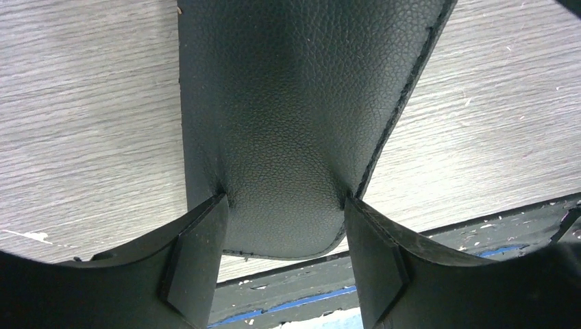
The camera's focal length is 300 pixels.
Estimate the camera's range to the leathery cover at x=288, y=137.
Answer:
Its depth is about 14.4 cm.
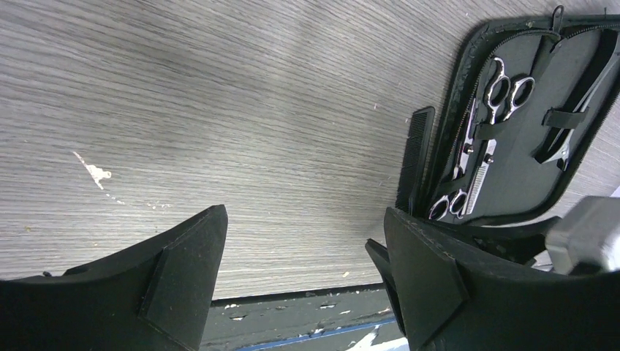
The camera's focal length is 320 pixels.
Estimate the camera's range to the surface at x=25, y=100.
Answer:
Its depth is about 12.9 cm.
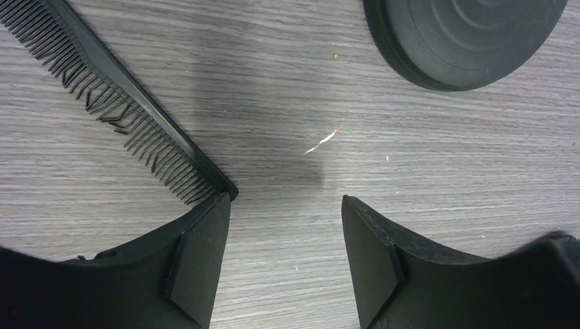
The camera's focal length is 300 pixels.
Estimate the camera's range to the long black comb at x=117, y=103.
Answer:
Its depth is about 12.8 cm.
